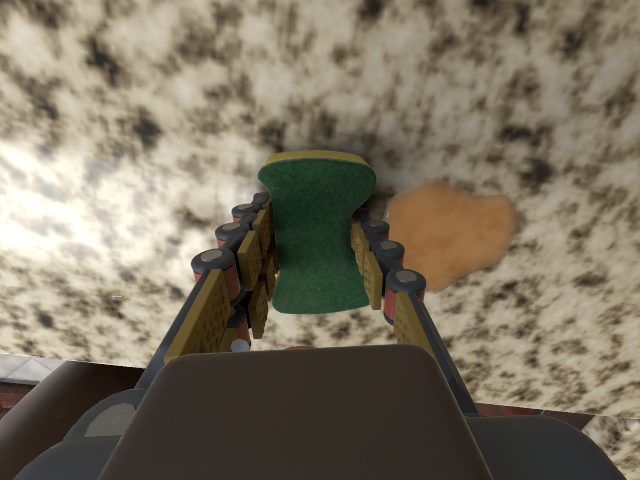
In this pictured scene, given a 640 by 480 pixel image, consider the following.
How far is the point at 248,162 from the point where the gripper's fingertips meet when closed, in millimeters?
60

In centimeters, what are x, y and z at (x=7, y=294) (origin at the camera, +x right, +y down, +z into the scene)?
(-23.4, 4.1, 21.7)

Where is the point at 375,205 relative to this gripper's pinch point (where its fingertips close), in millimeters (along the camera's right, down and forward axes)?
(40, -20, 20)

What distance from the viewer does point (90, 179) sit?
0.179m

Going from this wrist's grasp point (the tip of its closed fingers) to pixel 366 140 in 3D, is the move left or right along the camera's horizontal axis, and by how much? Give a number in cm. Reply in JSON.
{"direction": "right", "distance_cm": 3.1}

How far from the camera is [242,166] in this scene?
0.177 metres

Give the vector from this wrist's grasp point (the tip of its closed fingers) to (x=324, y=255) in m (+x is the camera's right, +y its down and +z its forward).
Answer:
(0.006, 0.011, -0.002)

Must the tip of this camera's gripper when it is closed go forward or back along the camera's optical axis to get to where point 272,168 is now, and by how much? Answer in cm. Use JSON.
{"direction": "back", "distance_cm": 2.3}

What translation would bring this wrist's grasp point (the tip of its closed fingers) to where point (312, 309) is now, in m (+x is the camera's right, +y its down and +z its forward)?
(-0.001, 0.046, 0.016)

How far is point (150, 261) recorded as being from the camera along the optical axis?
0.205 metres

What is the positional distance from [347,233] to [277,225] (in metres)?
0.040

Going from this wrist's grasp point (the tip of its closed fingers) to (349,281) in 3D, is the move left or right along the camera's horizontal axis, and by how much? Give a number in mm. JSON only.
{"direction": "right", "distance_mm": 22}

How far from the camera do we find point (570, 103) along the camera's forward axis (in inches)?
6.42

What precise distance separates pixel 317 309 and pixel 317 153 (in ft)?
0.313

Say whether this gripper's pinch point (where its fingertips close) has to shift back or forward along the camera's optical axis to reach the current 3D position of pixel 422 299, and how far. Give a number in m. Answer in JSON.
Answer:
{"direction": "back", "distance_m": 0.061}

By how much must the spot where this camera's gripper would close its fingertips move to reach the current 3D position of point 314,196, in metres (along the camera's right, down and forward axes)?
(0.001, -0.021, -0.017)

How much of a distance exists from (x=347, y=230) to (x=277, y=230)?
0.040 meters

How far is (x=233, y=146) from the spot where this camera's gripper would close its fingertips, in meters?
0.071

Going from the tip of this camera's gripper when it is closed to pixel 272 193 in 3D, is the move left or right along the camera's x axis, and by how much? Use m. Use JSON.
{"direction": "left", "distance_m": 0.021}

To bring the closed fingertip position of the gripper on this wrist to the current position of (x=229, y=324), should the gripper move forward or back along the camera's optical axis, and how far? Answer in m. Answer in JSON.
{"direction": "back", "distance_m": 0.059}
